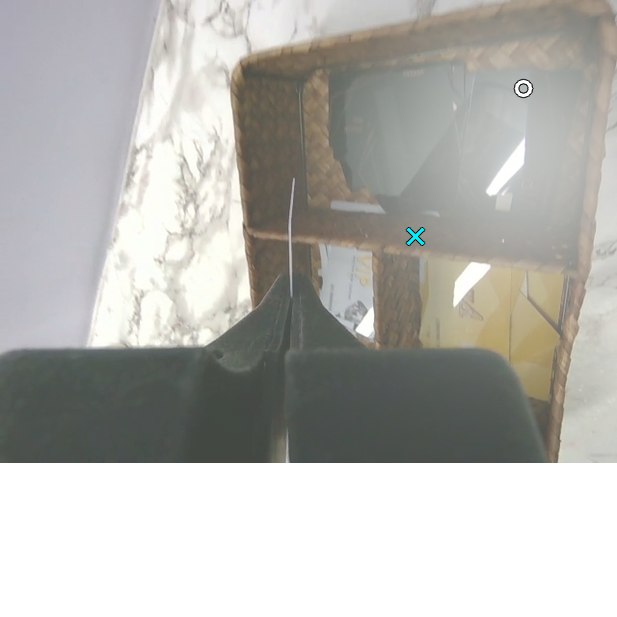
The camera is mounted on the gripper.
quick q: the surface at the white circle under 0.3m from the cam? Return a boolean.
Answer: true
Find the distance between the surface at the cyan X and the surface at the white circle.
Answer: roughly 0.105m
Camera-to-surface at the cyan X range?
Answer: roughly 0.217m
